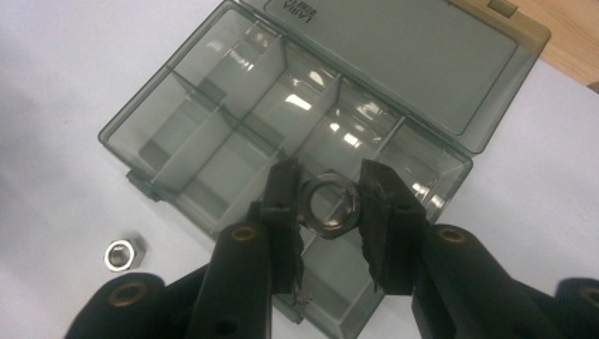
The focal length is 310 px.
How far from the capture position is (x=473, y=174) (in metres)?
0.218

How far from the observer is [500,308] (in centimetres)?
4.9

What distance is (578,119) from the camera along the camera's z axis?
22.3 cm

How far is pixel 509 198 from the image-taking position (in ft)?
0.699

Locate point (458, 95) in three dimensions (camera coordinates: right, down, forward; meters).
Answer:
(0.118, -0.054, 0.225)

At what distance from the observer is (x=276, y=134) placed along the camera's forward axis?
0.230 meters

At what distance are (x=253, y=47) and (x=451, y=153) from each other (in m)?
0.168

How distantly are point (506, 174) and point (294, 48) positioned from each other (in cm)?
17.4

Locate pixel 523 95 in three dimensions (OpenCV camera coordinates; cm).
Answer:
(16.9, -5.5, 22.9)

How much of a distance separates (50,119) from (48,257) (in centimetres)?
10.7

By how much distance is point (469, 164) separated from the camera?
181mm

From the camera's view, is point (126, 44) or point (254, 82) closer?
point (254, 82)

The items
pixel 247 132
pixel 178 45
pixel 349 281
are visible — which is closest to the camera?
pixel 349 281

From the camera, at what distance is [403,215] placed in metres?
0.071

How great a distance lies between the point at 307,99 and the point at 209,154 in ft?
0.275

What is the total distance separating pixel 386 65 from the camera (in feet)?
0.772

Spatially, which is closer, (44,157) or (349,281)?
(349,281)
